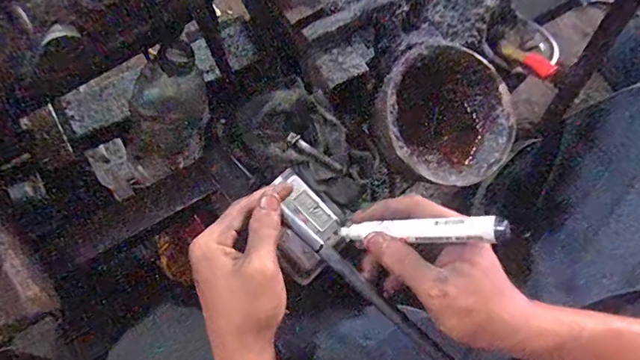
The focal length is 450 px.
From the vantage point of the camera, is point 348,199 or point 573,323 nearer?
point 573,323

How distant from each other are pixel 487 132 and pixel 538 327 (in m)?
0.191

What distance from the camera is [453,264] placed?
0.307m

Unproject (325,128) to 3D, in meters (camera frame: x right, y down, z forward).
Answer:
(0.005, -0.047, 0.409)

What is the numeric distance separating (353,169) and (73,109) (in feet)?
1.065

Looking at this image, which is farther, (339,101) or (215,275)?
(339,101)

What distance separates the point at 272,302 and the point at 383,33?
0.251 m

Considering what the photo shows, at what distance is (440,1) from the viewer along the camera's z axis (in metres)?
0.407

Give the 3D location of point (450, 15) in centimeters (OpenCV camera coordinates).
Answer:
(12.0, -15.1, 40.9)

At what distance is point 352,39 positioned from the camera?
394 mm

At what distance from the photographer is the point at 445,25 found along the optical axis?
1.343 feet

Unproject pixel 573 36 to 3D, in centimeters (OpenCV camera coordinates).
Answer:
(45.4, -25.8, 79.9)

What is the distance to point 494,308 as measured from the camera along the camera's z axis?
29.6 cm

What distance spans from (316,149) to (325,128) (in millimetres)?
21

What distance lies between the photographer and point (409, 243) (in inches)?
12.44

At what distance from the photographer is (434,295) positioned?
11.69 inches

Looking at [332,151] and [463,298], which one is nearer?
[463,298]

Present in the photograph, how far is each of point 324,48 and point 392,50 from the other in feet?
0.205

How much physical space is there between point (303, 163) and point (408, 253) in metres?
0.139

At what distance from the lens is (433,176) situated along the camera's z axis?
396 millimetres

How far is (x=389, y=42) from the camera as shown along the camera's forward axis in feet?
1.323
